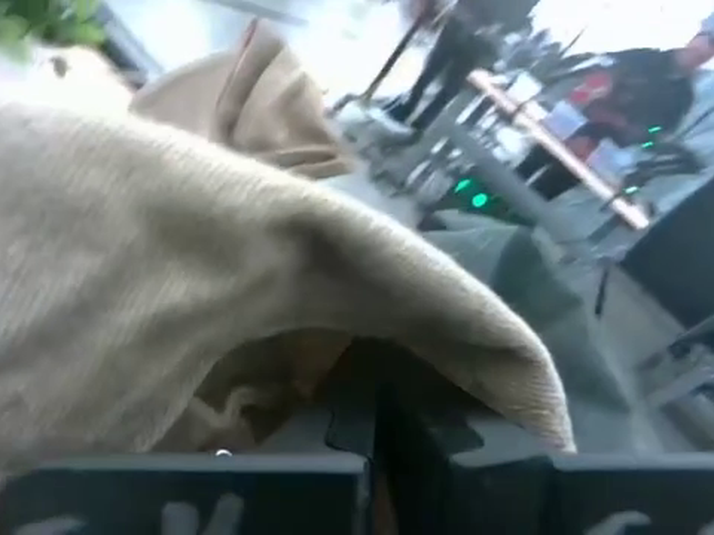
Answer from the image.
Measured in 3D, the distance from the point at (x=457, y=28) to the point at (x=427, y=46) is 26.5 centimetres.
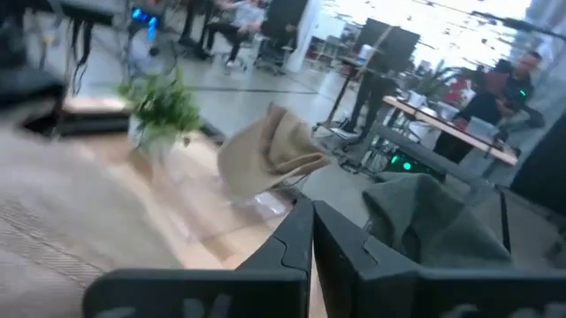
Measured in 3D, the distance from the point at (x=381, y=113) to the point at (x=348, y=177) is 85.9 centimetres.
